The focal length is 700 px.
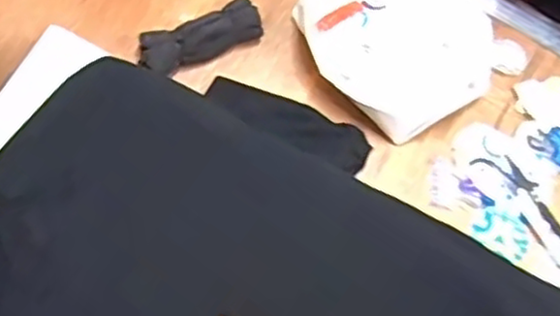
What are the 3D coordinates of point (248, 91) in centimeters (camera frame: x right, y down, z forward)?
(-3.2, -6.6, 70.1)

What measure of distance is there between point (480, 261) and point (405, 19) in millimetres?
279

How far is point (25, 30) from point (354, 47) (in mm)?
346

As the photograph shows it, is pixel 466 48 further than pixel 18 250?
Yes

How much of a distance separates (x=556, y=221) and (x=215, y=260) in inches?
13.45

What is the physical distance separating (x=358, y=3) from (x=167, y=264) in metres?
0.356

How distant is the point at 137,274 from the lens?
1.785ft

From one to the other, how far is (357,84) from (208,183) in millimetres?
222

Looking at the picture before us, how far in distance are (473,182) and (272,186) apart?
22.6cm

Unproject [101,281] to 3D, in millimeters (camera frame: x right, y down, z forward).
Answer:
(-139, 96, 537)

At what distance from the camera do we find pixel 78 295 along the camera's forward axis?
1.736 feet

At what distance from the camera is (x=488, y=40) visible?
0.727 metres

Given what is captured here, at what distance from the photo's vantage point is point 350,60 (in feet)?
2.382

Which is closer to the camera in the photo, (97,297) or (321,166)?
(97,297)

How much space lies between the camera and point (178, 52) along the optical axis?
0.691 meters

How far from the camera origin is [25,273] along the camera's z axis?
1.720ft

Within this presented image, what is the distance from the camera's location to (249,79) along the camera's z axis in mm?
716

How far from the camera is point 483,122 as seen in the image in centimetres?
72.3

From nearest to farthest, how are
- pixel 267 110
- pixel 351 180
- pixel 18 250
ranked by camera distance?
pixel 18 250
pixel 351 180
pixel 267 110

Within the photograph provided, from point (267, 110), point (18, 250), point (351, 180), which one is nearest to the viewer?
point (18, 250)

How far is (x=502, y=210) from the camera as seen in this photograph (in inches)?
27.40

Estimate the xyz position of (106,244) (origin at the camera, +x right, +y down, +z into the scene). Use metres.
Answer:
(-0.138, 0.069, 0.547)

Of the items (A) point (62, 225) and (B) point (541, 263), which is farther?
(B) point (541, 263)
